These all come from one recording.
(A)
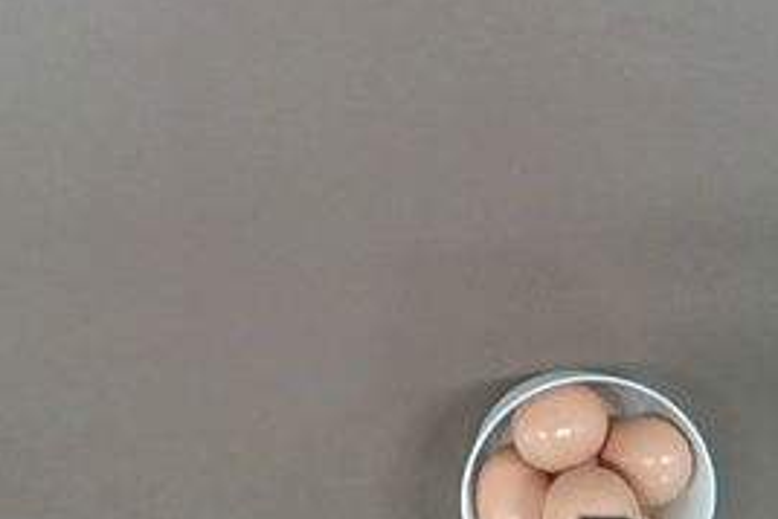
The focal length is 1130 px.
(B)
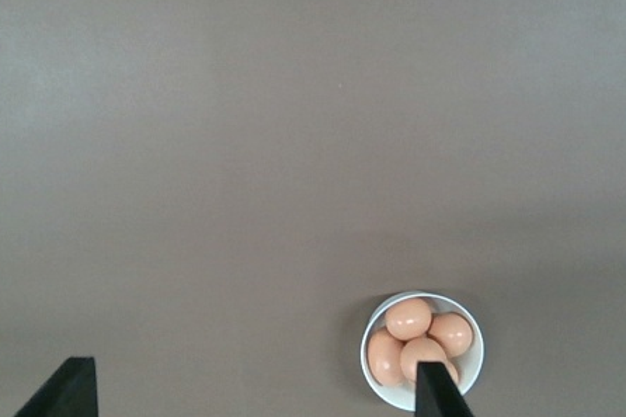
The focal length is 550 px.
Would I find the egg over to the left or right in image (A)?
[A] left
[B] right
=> [B]
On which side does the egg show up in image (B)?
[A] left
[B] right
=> [B]
